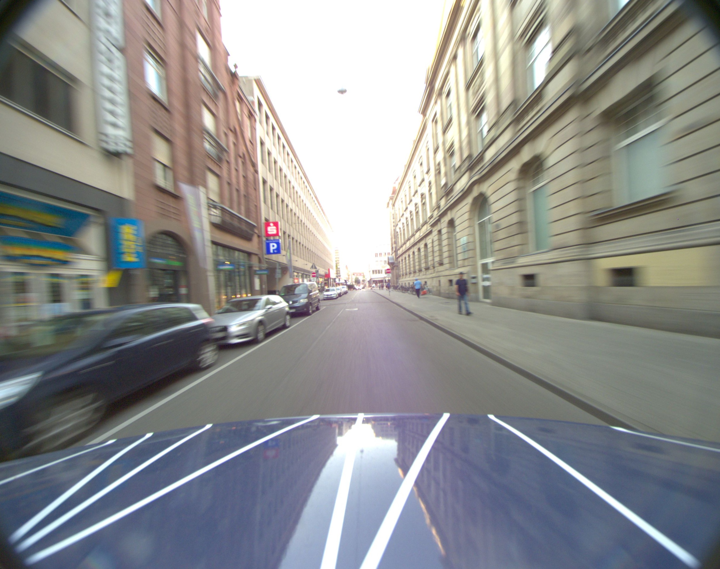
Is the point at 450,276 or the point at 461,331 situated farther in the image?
the point at 450,276

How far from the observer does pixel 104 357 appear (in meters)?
3.19

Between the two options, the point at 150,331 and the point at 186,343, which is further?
the point at 186,343

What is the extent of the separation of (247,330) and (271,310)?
138 centimetres

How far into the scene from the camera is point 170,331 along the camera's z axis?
4731mm

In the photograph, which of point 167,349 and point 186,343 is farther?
point 186,343

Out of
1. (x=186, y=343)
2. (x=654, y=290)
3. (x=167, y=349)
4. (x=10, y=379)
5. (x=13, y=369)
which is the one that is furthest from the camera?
(x=654, y=290)

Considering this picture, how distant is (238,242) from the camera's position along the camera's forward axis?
1586cm

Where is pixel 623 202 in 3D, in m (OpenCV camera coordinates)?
(7.13, -2.29, 6.87)

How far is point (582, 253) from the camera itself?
24.1 feet

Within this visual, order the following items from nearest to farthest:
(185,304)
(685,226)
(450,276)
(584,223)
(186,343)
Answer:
(186,343), (685,226), (584,223), (185,304), (450,276)

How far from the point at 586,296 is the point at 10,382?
10897mm

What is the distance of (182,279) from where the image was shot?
11.8 m

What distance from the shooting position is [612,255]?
21.8 ft

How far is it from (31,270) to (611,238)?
14.8m

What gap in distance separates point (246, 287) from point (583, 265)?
17499 millimetres

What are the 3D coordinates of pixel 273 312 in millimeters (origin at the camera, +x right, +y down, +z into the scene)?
(-3129, 881, 8955)

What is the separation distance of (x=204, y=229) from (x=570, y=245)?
12.4 metres

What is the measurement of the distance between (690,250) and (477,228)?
404 inches

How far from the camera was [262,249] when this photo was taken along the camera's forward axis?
20365 millimetres

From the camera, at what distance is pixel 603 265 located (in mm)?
6775

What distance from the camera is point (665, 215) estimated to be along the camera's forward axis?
5590 mm

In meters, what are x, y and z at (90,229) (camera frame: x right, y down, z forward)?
(-8.19, -1.76, 7.66)
